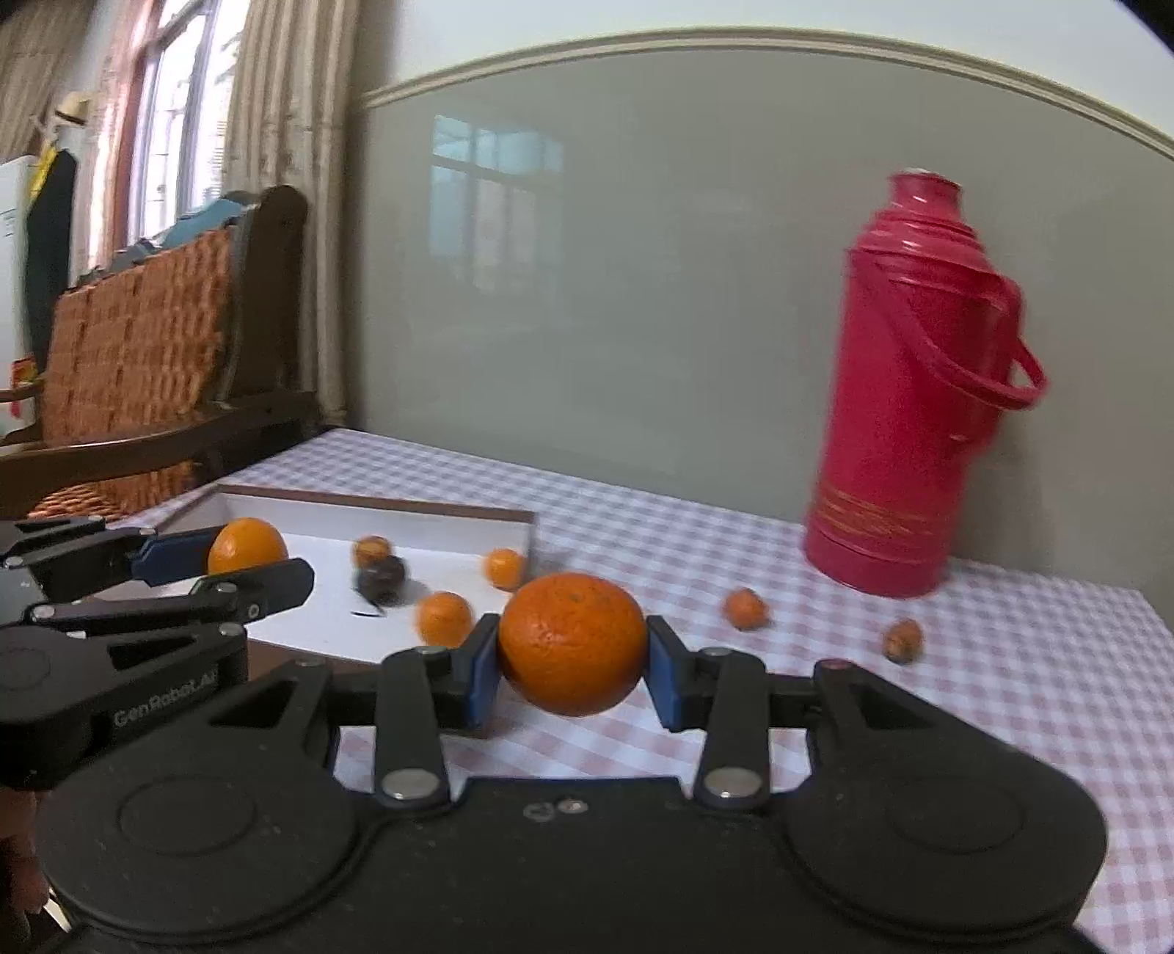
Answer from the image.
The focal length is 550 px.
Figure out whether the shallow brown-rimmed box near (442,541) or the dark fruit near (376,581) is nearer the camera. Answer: dark fruit
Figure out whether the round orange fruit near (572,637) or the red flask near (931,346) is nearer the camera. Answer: round orange fruit
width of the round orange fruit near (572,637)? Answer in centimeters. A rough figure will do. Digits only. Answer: 3
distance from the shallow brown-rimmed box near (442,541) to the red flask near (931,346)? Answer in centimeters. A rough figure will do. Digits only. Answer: 39
